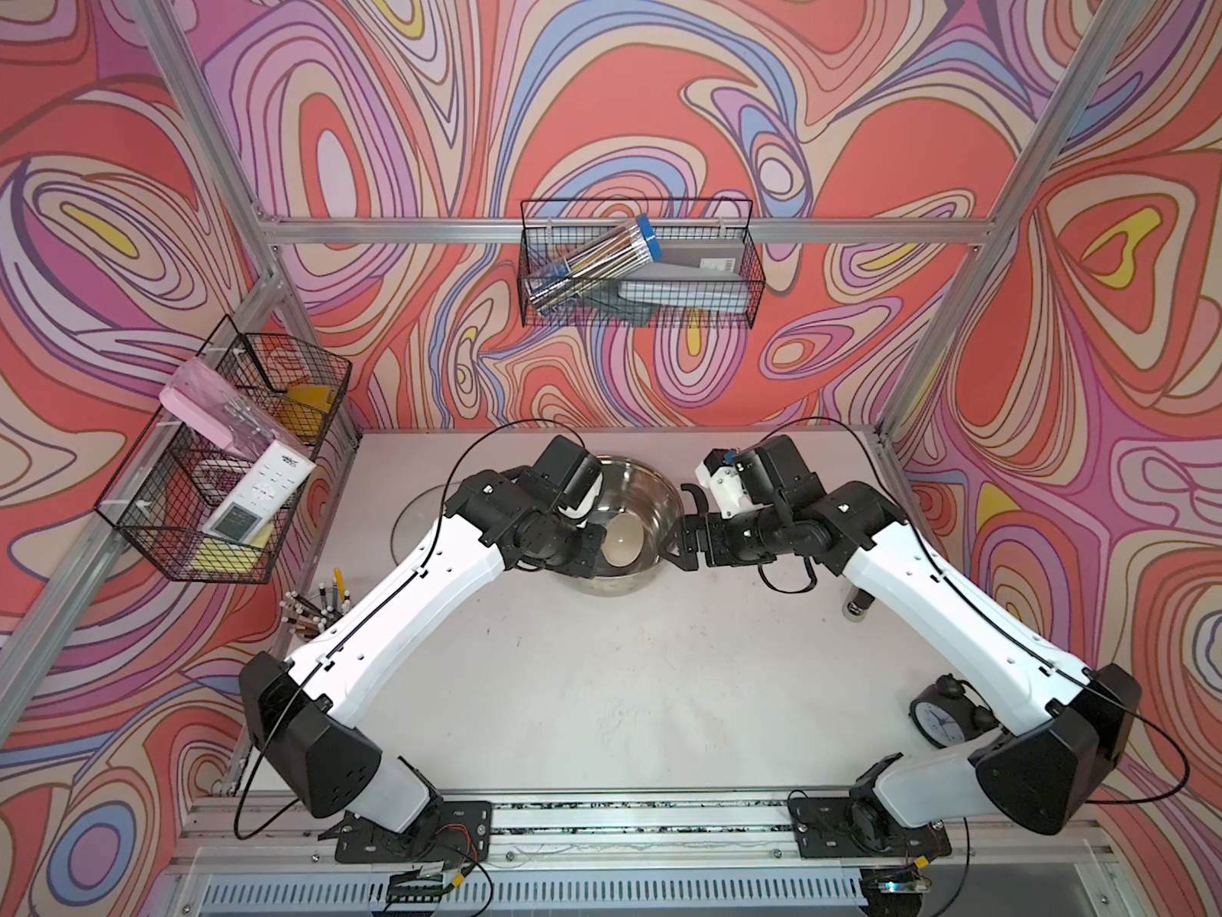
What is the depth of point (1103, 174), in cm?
73.8
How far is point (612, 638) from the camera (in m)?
0.935
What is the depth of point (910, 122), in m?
0.816
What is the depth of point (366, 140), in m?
0.827
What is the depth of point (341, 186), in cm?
87.2
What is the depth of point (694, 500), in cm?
96.4
